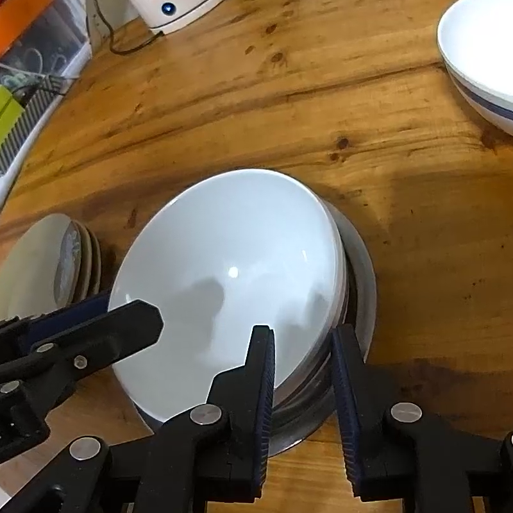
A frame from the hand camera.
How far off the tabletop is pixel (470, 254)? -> 0.0 centimeters
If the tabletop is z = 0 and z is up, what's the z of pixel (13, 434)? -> 11.6 centimeters
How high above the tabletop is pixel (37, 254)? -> 2.5 centimeters
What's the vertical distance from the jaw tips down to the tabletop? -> 5.6 centimeters
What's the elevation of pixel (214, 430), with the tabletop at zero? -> 10.5 centimeters
